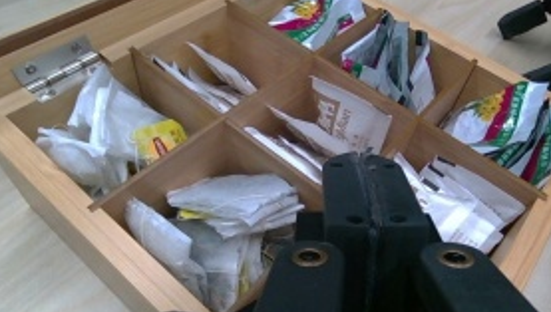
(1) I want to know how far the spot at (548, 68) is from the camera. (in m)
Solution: 0.317 metres, roughly.
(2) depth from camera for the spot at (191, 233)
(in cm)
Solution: Roughly 19.4 centimetres.
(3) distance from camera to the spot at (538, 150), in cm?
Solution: About 20.7 centimetres from the camera.
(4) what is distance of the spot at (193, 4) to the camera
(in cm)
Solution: Close to 26.8 centimetres.
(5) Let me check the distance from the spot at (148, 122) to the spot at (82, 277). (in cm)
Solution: Around 9.0 centimetres, point to point.
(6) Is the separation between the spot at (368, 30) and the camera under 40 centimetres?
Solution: Yes.
